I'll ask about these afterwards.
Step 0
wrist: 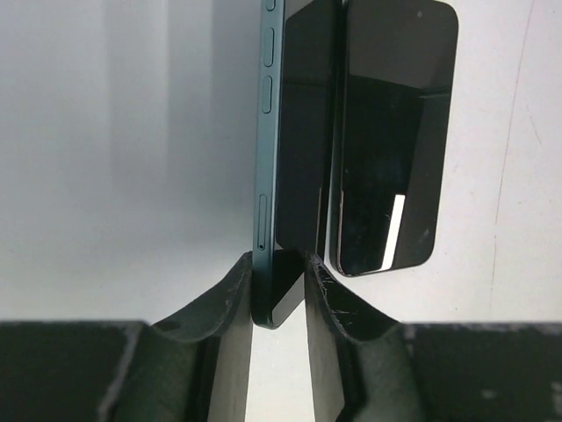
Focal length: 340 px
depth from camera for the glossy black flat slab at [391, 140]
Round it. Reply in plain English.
The depth is 7 in.
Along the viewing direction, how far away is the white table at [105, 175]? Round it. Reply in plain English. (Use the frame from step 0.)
Looks like 6 in.
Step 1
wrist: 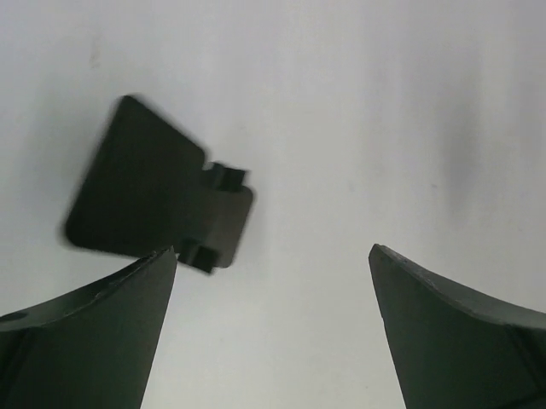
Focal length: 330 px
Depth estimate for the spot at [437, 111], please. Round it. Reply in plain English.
14 in from the camera.
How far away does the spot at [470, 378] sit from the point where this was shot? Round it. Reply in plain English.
It's 3 in away.
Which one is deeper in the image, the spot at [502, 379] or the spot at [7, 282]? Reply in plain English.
The spot at [7, 282] is deeper.
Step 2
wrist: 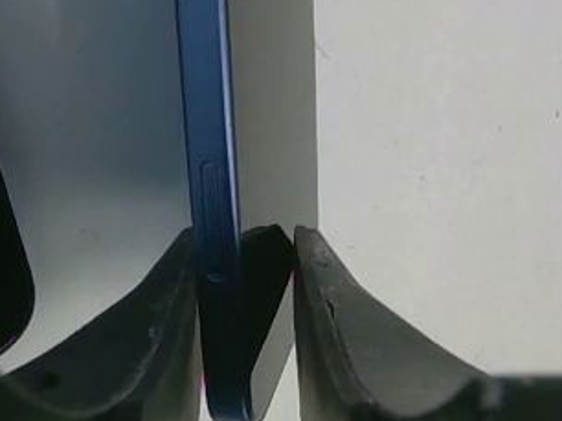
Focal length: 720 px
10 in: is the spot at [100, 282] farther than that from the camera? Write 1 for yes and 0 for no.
0
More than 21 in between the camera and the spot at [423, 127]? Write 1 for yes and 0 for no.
0
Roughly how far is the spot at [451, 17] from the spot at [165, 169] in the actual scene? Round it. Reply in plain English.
Best guess: 4 in.
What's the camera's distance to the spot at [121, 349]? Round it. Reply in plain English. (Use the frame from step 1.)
Roughly 4 in from the viewpoint.
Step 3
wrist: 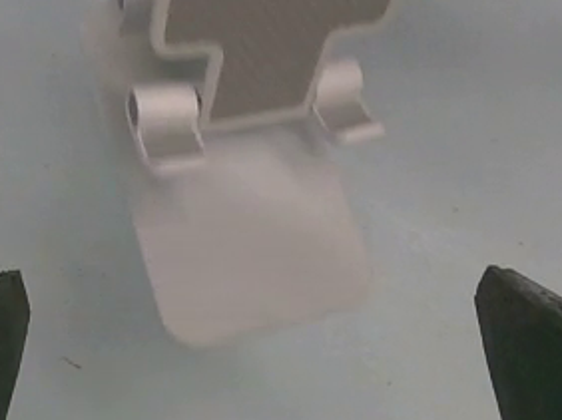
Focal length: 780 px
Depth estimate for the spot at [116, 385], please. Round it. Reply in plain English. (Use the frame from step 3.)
Around 14 in.
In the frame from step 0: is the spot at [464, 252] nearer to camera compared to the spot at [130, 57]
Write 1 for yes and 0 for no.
0
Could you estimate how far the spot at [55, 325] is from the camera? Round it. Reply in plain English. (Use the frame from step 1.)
It's about 3 in away.
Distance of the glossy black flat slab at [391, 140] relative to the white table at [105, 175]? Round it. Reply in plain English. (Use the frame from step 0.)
It's about 6 in.
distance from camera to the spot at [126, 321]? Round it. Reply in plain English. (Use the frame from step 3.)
Somewhere near 14 in.
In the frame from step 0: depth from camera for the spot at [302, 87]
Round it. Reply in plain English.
6 in from the camera.
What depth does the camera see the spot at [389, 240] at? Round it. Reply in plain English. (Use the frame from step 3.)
14 in from the camera.
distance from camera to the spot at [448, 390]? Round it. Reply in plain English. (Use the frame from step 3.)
That's 14 in.
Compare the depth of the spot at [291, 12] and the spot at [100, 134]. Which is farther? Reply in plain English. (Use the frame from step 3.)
I'd go with the spot at [100, 134].
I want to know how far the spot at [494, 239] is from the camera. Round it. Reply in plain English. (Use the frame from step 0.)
Approximately 10 in.
